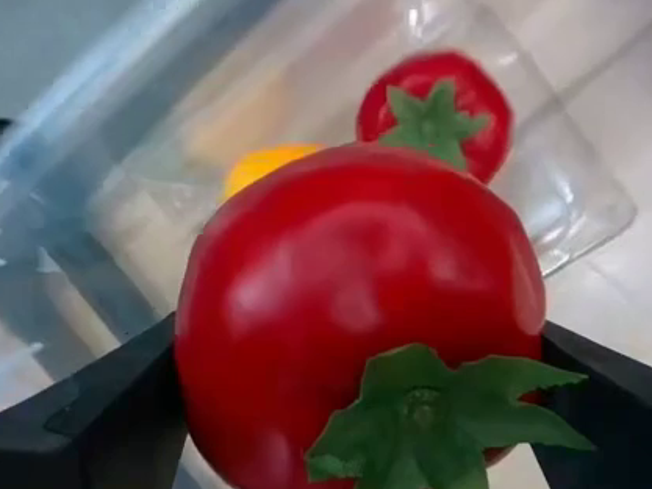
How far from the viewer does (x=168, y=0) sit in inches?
11.21

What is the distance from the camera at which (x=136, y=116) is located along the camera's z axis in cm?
28.9

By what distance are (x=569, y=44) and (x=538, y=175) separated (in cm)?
6.6

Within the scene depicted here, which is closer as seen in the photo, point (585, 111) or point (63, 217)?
point (585, 111)

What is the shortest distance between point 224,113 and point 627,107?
21.1cm

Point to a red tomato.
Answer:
[349,303]

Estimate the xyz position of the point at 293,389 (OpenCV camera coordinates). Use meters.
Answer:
(-0.005, 0.022, 0.075)

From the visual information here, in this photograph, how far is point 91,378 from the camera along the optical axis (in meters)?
0.073

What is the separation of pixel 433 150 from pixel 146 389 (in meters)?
0.163

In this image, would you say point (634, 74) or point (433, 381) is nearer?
point (433, 381)

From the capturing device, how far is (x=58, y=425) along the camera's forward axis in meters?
0.059

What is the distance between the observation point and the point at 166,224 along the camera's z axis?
0.998 ft

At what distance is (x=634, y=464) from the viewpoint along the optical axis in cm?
7.0

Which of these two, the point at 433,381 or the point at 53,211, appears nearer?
the point at 433,381

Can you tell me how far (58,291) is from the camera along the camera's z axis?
0.991ft

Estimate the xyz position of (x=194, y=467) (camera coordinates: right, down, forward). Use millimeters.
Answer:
(-83, 140, 313)

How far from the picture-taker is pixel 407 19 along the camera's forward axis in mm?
265

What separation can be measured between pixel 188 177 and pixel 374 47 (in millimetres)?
128
